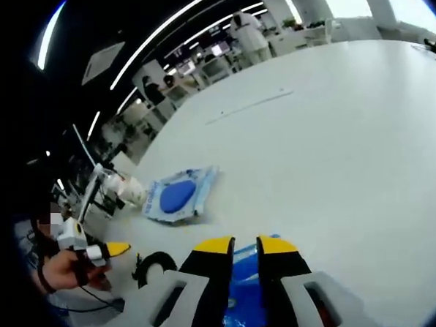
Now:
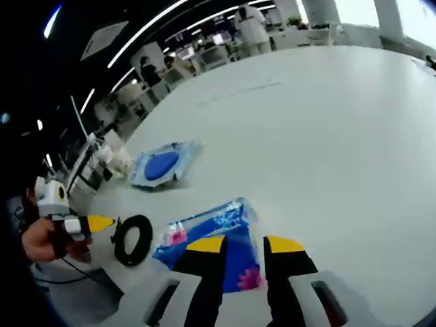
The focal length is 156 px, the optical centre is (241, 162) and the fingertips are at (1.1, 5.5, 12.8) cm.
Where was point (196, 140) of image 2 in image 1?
[213, 167]
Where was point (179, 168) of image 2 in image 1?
[199, 202]
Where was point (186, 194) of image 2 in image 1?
[210, 231]
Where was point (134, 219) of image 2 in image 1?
[155, 256]
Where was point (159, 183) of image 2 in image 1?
[179, 218]
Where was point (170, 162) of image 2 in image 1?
[187, 194]
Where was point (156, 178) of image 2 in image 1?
[174, 211]
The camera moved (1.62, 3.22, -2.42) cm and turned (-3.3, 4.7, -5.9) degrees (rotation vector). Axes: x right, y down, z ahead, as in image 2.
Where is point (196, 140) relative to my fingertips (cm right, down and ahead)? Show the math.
In image 1: (213, 167)
Lens distortion: too large to triangulate
Depth ≈ 30.7 cm
Right of the camera ≈ -9.2 cm
Down from the camera ≈ -4.7 cm
Offset = (right, down, depth) - fingertips = (-9.2, -4.7, 30.7) - (1.1, 5.5, 12.8) = (-10.3, -10.2, 17.9) cm
Is that point where the fingertips would close? no
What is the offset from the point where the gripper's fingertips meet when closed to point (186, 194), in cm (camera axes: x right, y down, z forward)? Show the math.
In image 1: (210, 231)
Lens distortion: too large to triangulate
Depth ≈ 23.9 cm
Right of the camera ≈ -9.0 cm
Down from the camera ≈ 5.2 cm
Offset = (right, down, depth) - fingertips = (-9.0, 5.2, 23.9) - (1.1, 5.5, 12.8) = (-10.1, -0.3, 11.1) cm
Is that point where the fingertips would close? no
